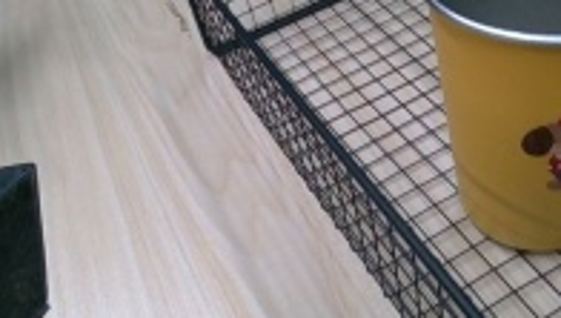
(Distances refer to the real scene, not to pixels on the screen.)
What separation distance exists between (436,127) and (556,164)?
10.6cm

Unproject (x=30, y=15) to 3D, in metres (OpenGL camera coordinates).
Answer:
(-0.190, 0.109, -0.467)

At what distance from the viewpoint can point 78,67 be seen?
40.7 centimetres

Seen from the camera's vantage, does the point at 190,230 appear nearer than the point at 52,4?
Yes

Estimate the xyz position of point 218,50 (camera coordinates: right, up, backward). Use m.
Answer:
(-0.038, 0.067, -0.380)

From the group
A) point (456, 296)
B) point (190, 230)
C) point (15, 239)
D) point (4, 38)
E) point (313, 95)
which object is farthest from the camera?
point (4, 38)

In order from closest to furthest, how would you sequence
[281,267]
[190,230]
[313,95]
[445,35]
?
1. [445,35]
2. [281,267]
3. [190,230]
4. [313,95]

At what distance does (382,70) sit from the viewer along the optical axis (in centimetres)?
34.2

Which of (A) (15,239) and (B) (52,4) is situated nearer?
(A) (15,239)

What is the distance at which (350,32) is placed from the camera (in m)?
0.37

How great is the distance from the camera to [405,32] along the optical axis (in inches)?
14.15

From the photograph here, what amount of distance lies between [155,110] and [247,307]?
0.15 meters

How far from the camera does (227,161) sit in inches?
12.52

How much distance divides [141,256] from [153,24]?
19.3 cm

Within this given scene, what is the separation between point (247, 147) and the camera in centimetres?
32.3

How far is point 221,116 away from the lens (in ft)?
1.12

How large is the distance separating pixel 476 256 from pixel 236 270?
0.10 metres

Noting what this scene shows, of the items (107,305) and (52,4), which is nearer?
(107,305)

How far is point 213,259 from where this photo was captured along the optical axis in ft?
0.92

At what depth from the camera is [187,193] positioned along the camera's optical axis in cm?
30.9

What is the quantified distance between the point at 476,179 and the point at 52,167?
0.23 meters

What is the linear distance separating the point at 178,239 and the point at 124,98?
119 millimetres

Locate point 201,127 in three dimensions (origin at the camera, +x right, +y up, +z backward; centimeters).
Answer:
(-4.3, 1.7, -34.0)
